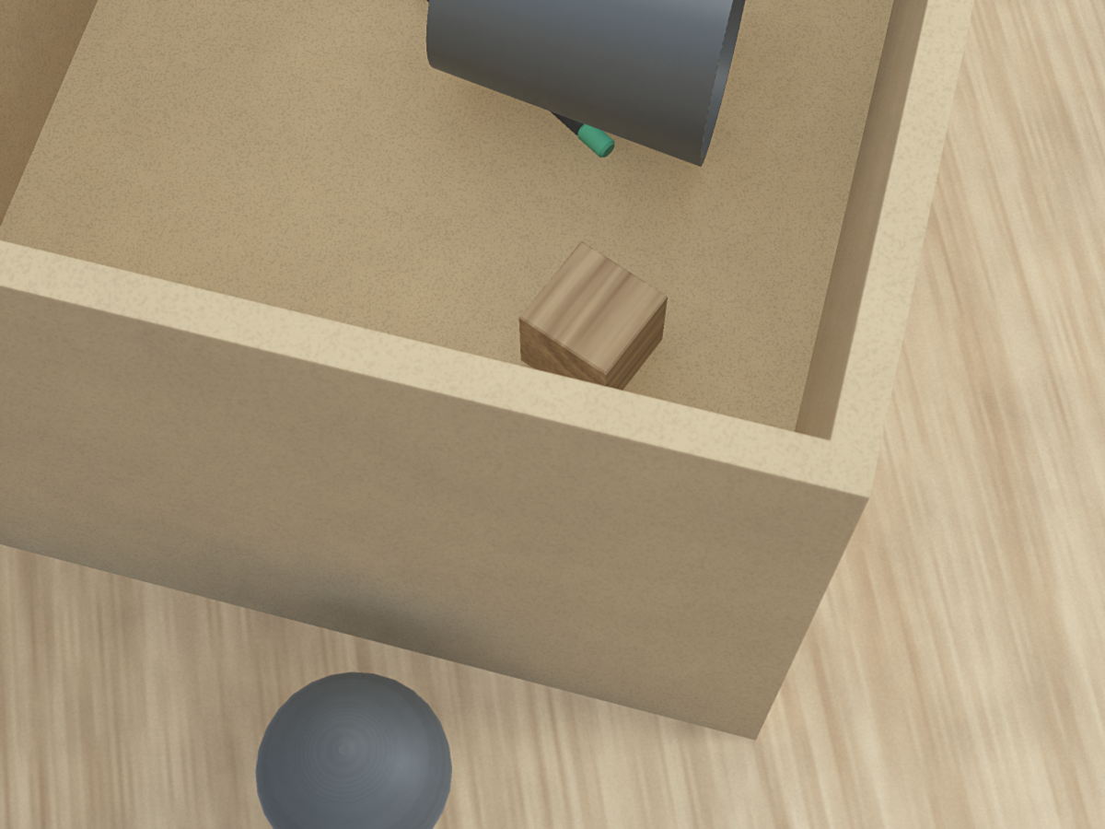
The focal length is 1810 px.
Is pixel (894,26) in front of the ball seen at (354,757), as seen from the camera? Yes or no?
no
Is pixel (816,422) in front of the cube seen at (592,321), as seen from the camera? Yes or no?
yes
Is pixel (815,442) in front of pixel (683,326), as seen from the camera? Yes or no?
yes
Please tell me the depth of pixel (403,288) as seen from the camera. A rough figure will do. Tell me briefly.
I'd say 24 inches.
Quick one: depth of pixel (521,135)? A rough figure will do. Tell me briefly.
Close to 25 inches.
What's the spatial distance between pixel (683,326) and the ball seen at (354,757)? A rough figure will do. Tell me briefly.
About 8 inches, straight-line.
